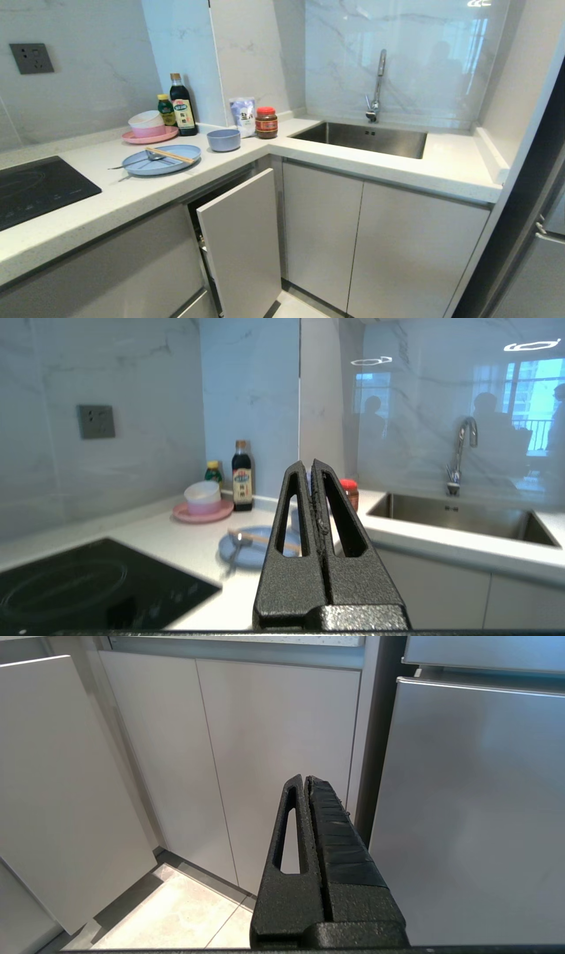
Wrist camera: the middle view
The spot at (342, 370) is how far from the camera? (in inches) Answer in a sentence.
The depth of the spot at (342, 370) is 45.1 inches.
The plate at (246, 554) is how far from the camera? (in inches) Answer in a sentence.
The depth of the plate at (246, 554) is 26.9 inches.
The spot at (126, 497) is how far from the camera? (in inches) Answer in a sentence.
The depth of the spot at (126, 497) is 34.4 inches.
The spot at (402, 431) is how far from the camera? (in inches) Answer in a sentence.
The depth of the spot at (402, 431) is 52.4 inches.
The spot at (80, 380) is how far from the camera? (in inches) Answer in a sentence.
The depth of the spot at (80, 380) is 28.8 inches.
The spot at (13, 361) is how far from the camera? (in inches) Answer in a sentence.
The depth of the spot at (13, 361) is 24.3 inches.
